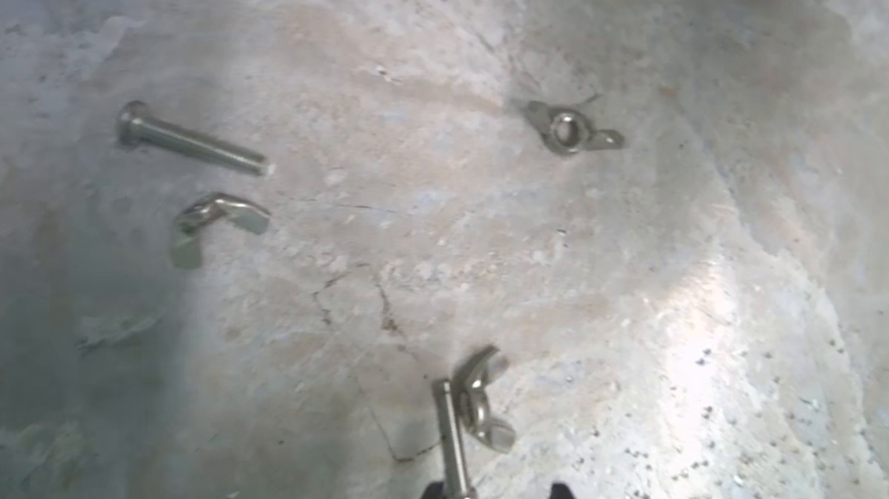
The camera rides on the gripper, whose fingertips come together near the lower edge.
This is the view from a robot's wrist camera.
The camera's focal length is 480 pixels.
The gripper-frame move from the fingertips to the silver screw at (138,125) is 10 cm left, 5 cm up and 7 cm forward.
